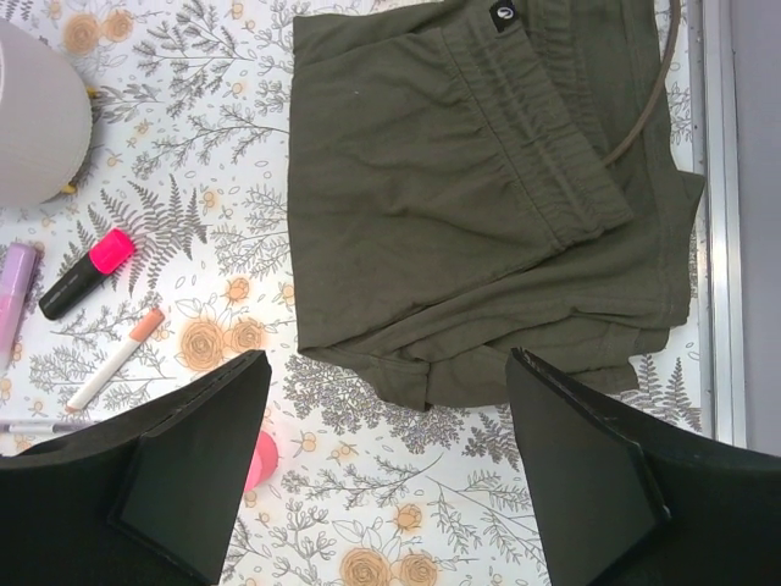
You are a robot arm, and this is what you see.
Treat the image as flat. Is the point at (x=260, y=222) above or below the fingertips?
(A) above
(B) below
A
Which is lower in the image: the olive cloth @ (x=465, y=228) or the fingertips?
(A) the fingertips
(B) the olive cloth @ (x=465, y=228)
A
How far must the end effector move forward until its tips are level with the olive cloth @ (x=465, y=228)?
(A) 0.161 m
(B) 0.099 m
A
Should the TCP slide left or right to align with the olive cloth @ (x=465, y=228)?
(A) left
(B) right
B
